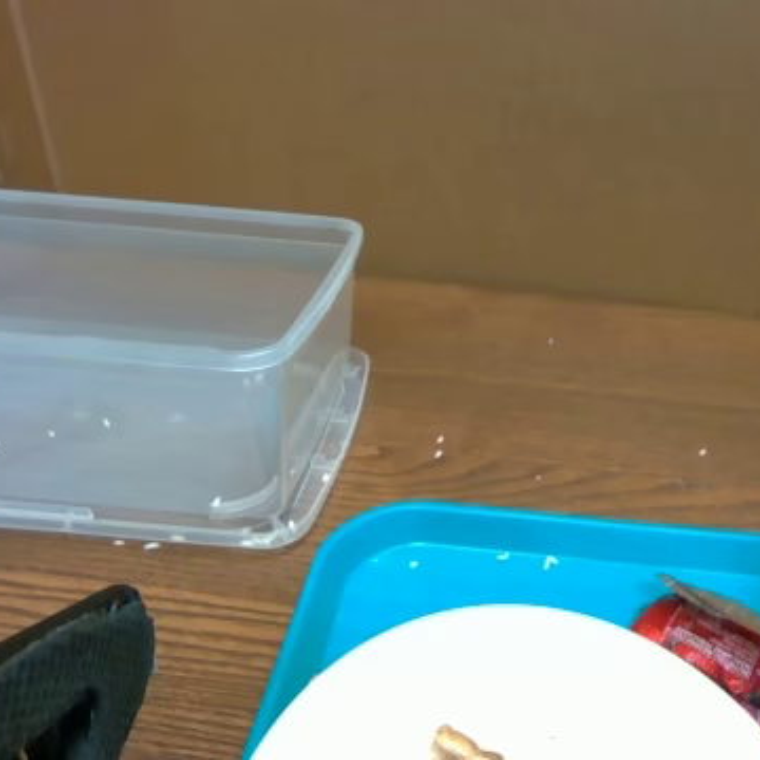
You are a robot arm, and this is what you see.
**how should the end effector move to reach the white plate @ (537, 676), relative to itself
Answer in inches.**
The arm brings its fingertips to the white plate @ (537, 676) by translating the gripper 1in to the right, 6in down and 5in forward.

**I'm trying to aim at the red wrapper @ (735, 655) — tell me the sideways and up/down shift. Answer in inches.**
The planar move that aligns the end effector with the red wrapper @ (735, 655) is 4in to the right and 6in down.

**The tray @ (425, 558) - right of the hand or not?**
No

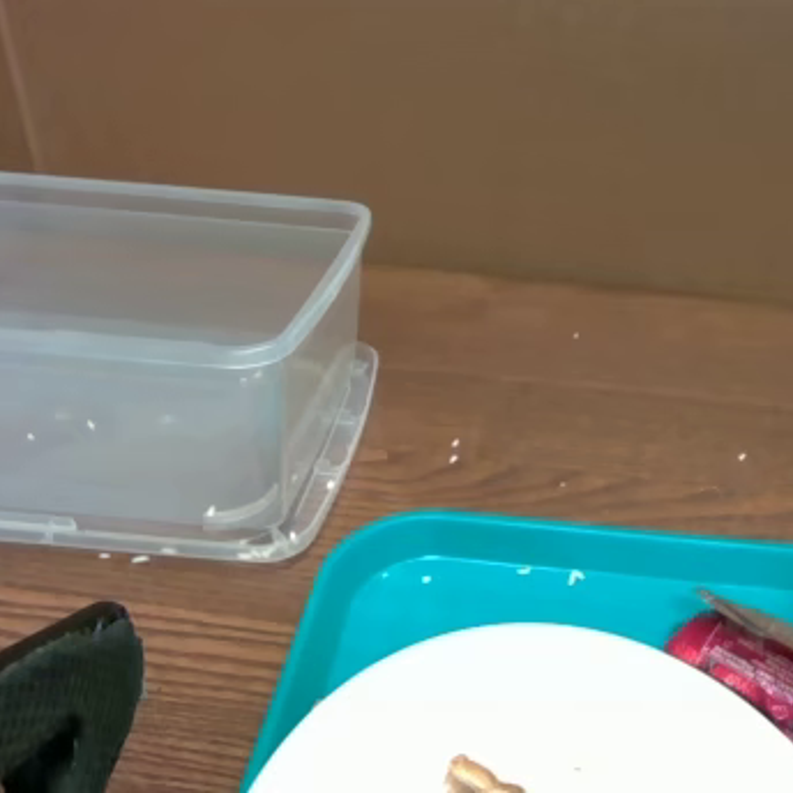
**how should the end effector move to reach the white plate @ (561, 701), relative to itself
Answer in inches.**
The arm brings its fingertips to the white plate @ (561, 701) by translating the gripper 1in to the right, 6in down and 5in forward.

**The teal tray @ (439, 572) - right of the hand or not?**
No

